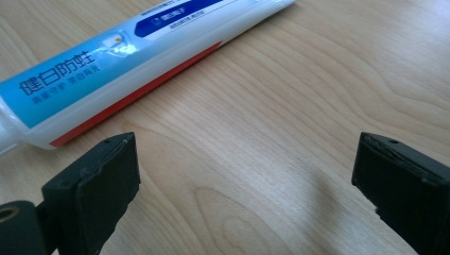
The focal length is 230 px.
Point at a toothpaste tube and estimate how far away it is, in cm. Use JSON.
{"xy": [132, 58], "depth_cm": 11.8}
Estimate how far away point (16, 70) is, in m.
0.154
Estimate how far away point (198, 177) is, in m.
0.119
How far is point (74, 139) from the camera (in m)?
0.130
